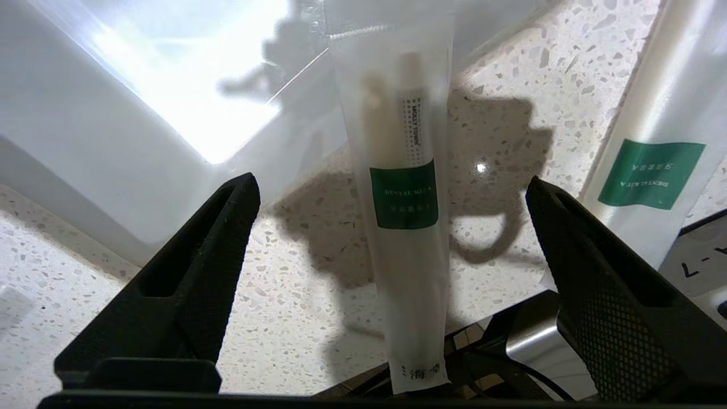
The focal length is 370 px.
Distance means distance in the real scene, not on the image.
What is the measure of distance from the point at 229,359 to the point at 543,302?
26.9cm

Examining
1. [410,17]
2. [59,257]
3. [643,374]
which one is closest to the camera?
[643,374]

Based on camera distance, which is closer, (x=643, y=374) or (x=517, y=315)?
(x=643, y=374)

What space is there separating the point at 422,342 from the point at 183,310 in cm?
14.7

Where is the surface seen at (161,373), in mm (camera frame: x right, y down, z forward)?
(-34, 28, 61)

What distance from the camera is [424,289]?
0.570 ft

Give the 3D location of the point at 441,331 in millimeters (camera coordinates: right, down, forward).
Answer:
(42, 67, 196)

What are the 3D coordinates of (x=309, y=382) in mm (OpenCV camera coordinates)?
(-36, 117, 244)

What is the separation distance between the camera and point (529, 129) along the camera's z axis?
0.144 metres

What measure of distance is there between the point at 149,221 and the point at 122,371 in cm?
13.3

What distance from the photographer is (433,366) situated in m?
0.206

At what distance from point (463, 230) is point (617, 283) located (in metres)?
0.092

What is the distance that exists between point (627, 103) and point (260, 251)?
0.163 meters

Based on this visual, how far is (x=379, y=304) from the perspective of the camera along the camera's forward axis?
200 millimetres

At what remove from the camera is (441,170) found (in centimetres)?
14.5

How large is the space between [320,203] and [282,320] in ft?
0.272

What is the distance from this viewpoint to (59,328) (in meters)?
0.205

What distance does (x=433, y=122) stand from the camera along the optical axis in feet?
0.426

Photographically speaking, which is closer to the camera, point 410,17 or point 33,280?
point 410,17

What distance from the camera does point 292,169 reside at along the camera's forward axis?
0.154 meters

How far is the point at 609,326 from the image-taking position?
82 mm

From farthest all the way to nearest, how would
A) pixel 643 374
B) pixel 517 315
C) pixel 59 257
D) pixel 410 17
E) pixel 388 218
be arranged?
1. pixel 517 315
2. pixel 59 257
3. pixel 388 218
4. pixel 410 17
5. pixel 643 374

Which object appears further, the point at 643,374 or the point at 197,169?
the point at 197,169
